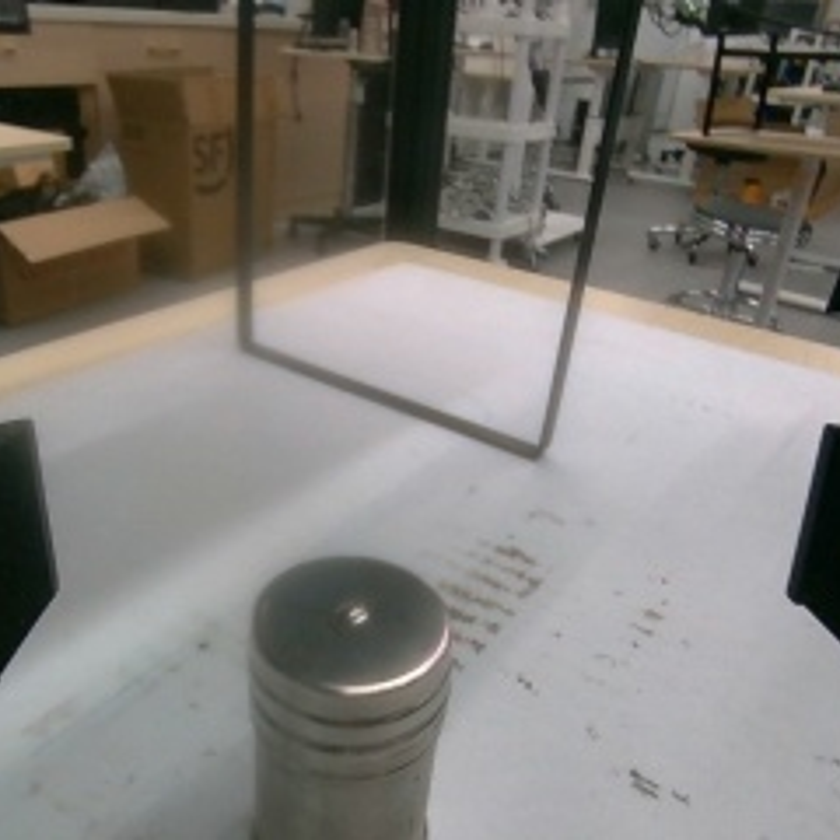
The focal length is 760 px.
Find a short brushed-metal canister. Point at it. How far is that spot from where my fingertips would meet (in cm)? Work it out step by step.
Where the fingertips would meet: at (408, 471), depth ≈ 11.4 cm
Short brushed-metal canister: at (351, 635), depth ≈ 14.5 cm
Ahead = object depth - fingertip depth = 14.5 - 11.4 = 3.1 cm
Right of the fingertips ≈ -0.8 cm
Down from the fingertips ≈ 3.3 cm
Total distance = √(ahead² + right² + down²) = √(3.1² + (-0.8)² + 3.3²) = 4.6 cm
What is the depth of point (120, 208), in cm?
231.9
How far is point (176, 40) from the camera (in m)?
2.659
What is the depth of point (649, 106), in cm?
494.9
